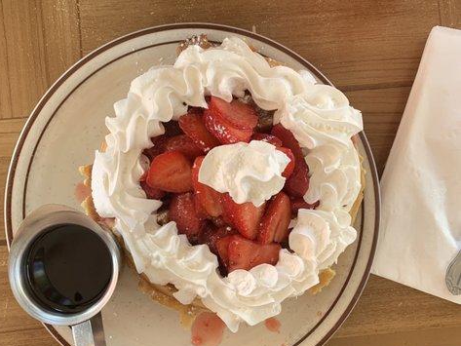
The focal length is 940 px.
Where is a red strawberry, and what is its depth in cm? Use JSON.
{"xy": [300, 164], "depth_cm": 60.8}
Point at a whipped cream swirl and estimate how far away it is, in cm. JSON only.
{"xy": [293, 113], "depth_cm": 59.7}
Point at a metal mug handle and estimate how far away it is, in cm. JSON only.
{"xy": [91, 345], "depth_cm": 59.5}
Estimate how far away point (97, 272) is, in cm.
62.2
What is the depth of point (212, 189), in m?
0.599
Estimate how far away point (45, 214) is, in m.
0.602
